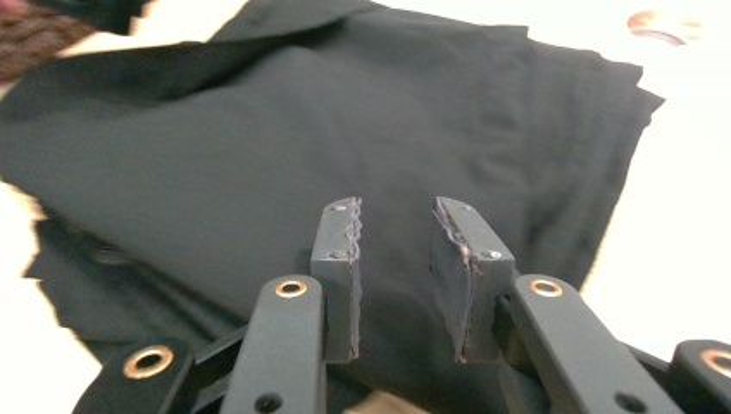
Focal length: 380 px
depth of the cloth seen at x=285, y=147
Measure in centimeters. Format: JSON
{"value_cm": 22}
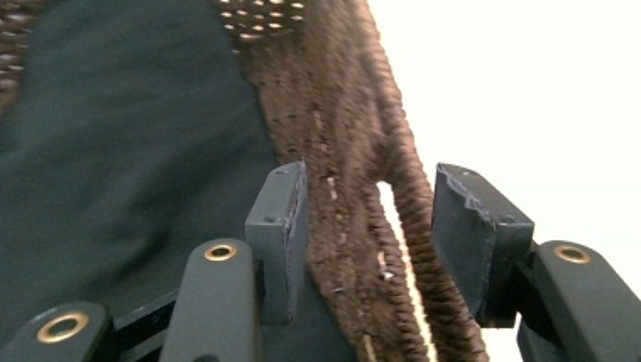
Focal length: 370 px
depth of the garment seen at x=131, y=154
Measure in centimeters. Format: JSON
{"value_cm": 17}
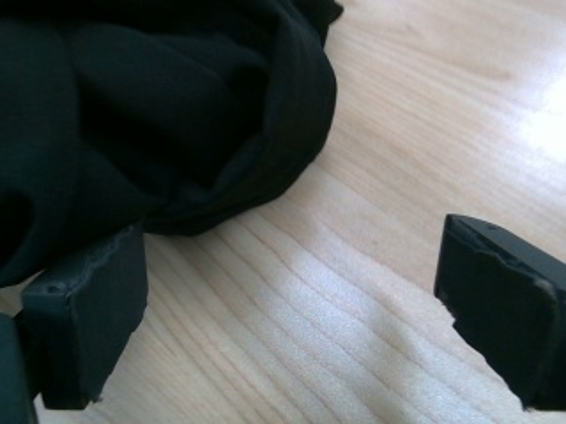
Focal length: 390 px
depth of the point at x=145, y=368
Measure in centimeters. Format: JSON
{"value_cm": 12}
